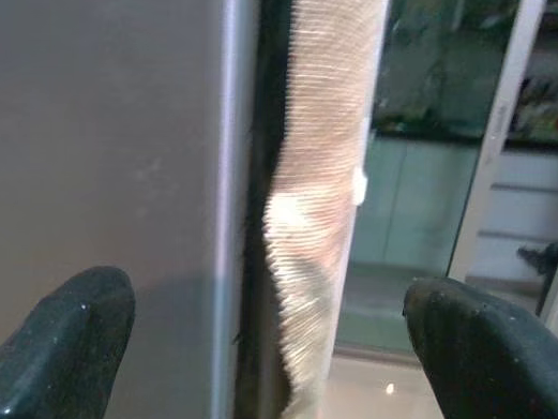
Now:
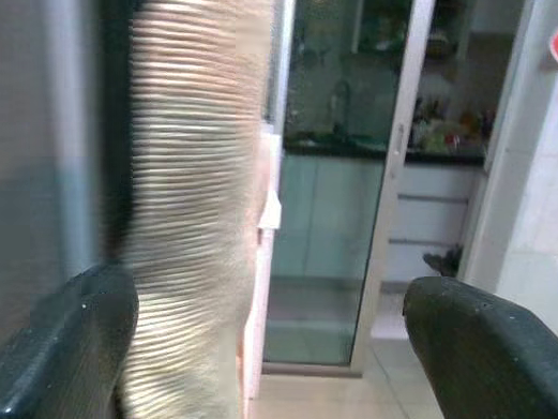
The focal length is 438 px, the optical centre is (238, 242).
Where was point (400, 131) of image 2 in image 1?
[500, 114]
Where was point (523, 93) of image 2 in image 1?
out of view
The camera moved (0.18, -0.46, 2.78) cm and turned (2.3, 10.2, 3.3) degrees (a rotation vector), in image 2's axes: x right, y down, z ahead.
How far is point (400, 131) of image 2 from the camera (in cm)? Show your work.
Match in image 1: (500, 114)
Lens distortion: small
Corrected for the turn = (500, 114) rotated by (-2.3, -10.2, -3.3) degrees = (395, 131)
Parallax in x = 395 - 400 = -5 px, too small to triangulate
Estimated depth ≈ 114.6 cm
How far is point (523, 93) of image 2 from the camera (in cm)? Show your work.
Match in image 1: out of view, so can't triangulate
Estimated depth ≈ 105.9 cm
